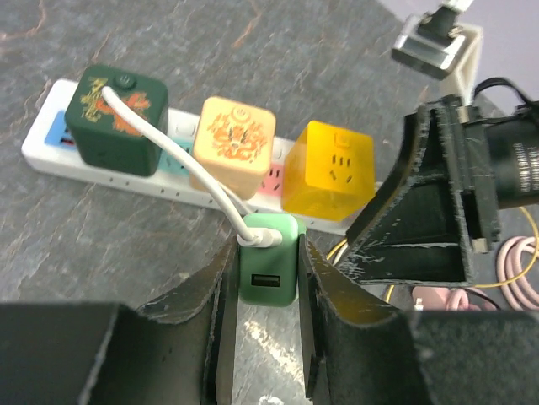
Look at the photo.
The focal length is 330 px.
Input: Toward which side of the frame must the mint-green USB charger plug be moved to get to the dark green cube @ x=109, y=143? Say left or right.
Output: Left
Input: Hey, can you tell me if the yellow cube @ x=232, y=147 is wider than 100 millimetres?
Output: No
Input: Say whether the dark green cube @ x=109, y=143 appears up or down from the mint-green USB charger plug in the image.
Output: Up
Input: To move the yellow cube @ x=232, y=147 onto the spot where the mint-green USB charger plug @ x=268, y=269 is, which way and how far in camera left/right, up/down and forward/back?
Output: Right 27 millimetres, down 68 millimetres, back 96 millimetres
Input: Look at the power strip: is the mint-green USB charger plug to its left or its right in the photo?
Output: Right
